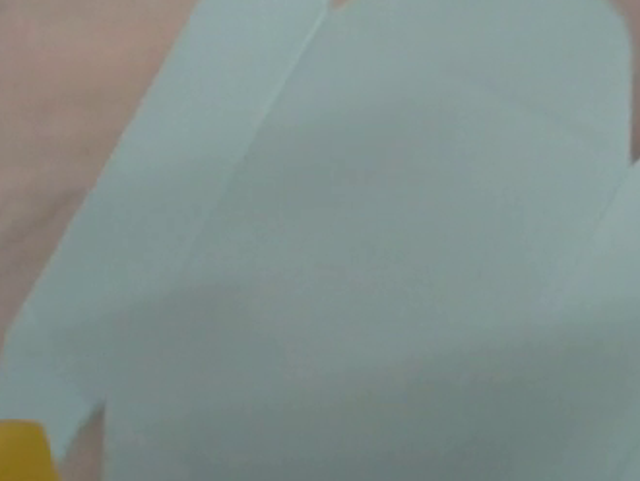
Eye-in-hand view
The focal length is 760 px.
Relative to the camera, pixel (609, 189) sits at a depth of 19.6 cm.
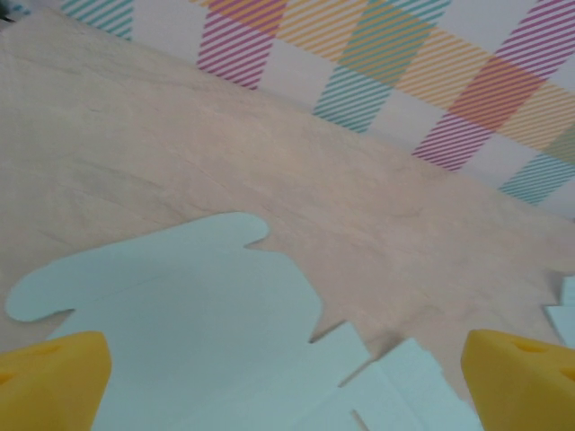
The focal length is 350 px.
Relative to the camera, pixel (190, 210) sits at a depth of 32.7 cm.
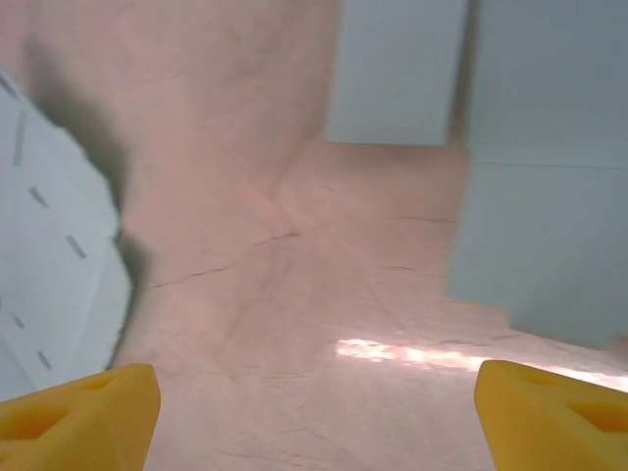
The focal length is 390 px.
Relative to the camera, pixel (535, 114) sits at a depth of 9.7 cm.
